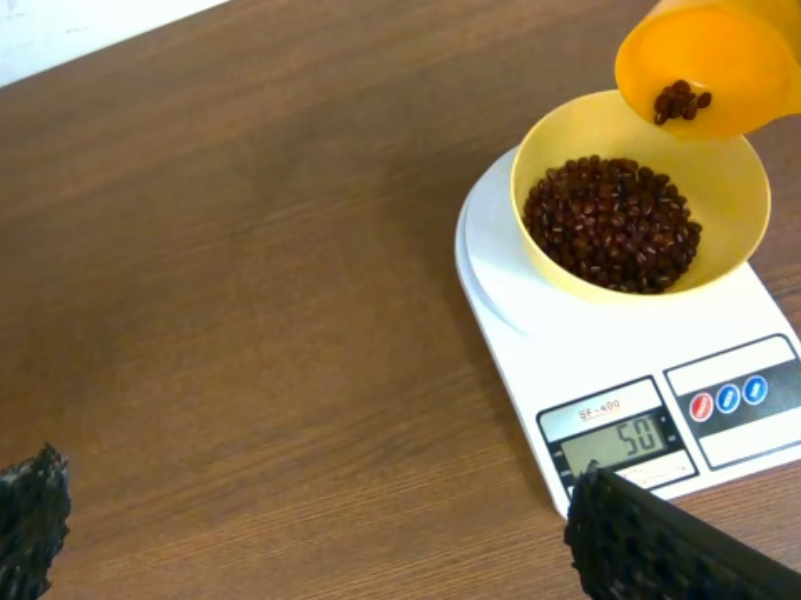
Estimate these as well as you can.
Prompt: lateral/vertical alignment correction for the yellow bowl located at (x=591, y=125)
Use a full sentence.
Response: Aiming the tool tip at the yellow bowl located at (x=591, y=125) without moving forward requires 14.9 cm right and 2.7 cm up.

Prompt: How far is the display located at (x=624, y=440) from the end of the gripper fingers? Use a full sentence.
Response: The straight-line distance between the gripper tips and the display located at (x=624, y=440) is 25.7 cm.

Prompt: What is the distance between the camera and the white scale located at (x=670, y=390)? Use a full sentence.
Response: From the look of it, the white scale located at (x=670, y=390) is 29.3 cm from the camera.

Prompt: Find the left/right offset of the white scale located at (x=670, y=390) relative to the tips of the gripper. Use a full sentence.
Response: To line the gripper up with the white scale located at (x=670, y=390), it needs to move 18.7 cm right.

Prompt: Give me the range from the camera to the yellow bowl located at (x=591, y=125). Use a full sentence.
Response: The yellow bowl located at (x=591, y=125) has a depth from the camera of 30.3 cm.

